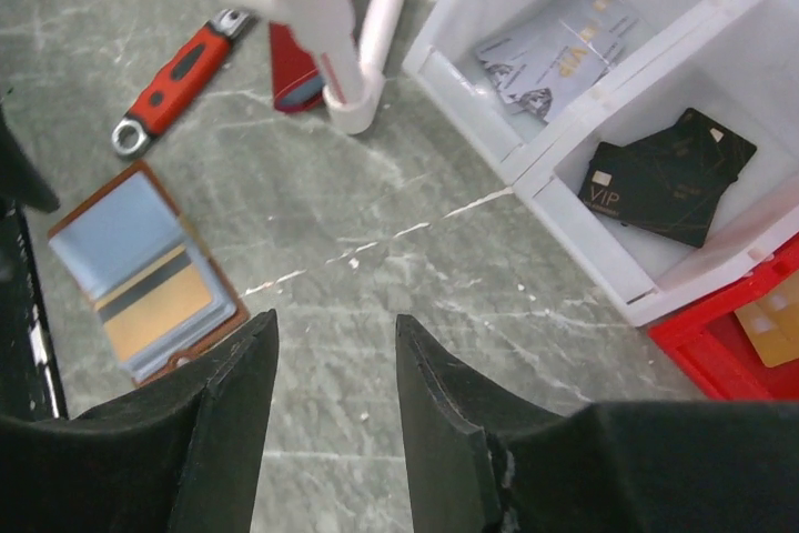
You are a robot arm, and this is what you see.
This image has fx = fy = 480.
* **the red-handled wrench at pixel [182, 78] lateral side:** left
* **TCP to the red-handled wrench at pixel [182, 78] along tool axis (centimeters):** 29.1
